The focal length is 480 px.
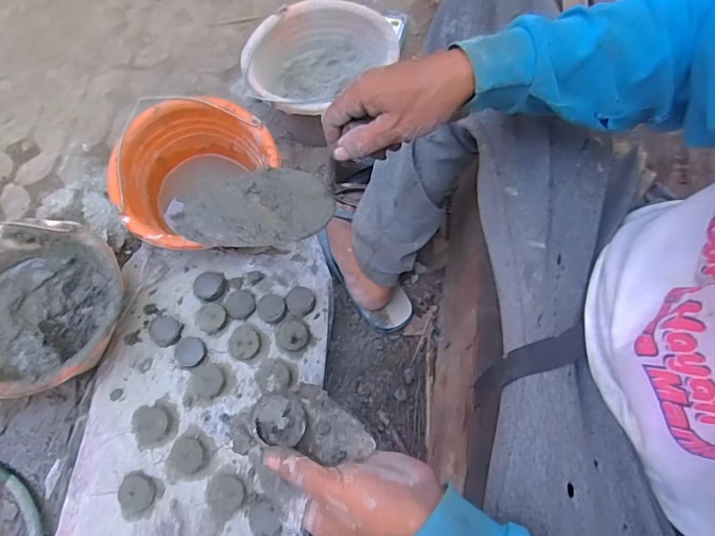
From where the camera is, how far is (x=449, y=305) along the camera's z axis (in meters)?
0.764

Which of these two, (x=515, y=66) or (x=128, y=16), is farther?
(x=128, y=16)

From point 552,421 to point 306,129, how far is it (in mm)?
719

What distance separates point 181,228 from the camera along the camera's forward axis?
41.3cm

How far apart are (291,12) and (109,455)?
764 millimetres

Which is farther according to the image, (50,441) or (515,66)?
(50,441)

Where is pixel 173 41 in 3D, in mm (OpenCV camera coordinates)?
(-398, -487, 1001)

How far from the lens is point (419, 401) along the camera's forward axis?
75.4 cm

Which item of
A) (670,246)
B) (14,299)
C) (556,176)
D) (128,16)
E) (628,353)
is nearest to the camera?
(628,353)

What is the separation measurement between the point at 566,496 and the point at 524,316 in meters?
0.151

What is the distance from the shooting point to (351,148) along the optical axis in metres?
0.394

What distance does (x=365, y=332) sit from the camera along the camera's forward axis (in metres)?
0.784

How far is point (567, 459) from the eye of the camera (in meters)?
0.389

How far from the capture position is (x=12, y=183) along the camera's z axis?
851 millimetres

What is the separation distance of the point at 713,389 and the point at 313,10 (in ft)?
2.672

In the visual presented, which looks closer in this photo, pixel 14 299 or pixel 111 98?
pixel 14 299

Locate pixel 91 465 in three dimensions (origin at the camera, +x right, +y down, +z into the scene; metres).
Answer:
(-0.361, 0.268, 0.622)

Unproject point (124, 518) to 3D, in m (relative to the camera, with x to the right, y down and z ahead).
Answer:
(-0.303, 0.325, 0.599)

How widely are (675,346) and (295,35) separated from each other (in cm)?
80.0

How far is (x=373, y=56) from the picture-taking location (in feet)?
2.936

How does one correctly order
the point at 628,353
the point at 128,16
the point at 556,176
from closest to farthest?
1. the point at 628,353
2. the point at 556,176
3. the point at 128,16

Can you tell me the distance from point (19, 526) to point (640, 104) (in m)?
0.913

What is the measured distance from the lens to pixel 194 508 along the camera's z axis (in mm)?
619
